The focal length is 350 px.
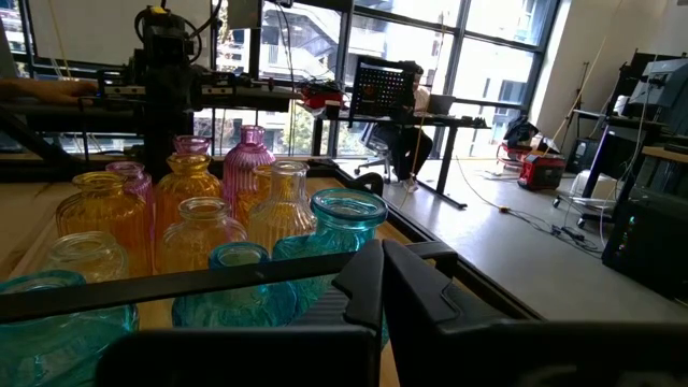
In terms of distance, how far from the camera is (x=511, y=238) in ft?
9.150

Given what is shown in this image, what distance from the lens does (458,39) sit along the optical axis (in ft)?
14.195

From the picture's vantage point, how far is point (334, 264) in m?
0.180

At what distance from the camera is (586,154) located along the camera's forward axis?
473.9 centimetres

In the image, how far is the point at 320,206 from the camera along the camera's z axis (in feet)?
0.682

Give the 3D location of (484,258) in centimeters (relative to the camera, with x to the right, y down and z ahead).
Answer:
(92.6, 44.3, 241.7)

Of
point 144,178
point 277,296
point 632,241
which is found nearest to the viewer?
point 277,296

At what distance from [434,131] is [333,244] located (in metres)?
3.877

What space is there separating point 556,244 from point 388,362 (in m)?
2.935

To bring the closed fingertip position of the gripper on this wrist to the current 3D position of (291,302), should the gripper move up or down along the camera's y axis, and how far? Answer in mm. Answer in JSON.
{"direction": "down", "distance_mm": 39}

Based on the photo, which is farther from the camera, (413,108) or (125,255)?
(413,108)

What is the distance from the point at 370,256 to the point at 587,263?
2.986m

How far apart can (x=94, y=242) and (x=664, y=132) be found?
3659 millimetres

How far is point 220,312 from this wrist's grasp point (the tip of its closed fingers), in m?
0.107

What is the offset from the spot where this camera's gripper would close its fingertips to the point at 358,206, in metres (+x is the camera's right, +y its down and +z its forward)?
(-0.006, -0.011, 0.108)

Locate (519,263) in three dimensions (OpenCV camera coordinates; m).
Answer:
(1.168, 0.478, 2.403)

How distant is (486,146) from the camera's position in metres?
4.945

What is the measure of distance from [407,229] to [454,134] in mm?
3061

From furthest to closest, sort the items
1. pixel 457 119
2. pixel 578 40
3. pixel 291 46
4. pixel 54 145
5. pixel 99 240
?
pixel 578 40, pixel 291 46, pixel 457 119, pixel 54 145, pixel 99 240

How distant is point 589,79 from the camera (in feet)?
15.900

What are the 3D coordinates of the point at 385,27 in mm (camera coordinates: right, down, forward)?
(390, -1868, 3895)

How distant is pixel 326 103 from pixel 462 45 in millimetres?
2679

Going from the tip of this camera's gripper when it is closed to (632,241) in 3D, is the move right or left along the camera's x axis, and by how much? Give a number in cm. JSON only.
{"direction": "right", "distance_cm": 195.4}

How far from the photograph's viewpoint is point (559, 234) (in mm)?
2970

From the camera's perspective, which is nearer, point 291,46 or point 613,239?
point 613,239

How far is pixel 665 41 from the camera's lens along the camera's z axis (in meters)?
4.436

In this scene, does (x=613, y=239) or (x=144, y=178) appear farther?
(x=613, y=239)
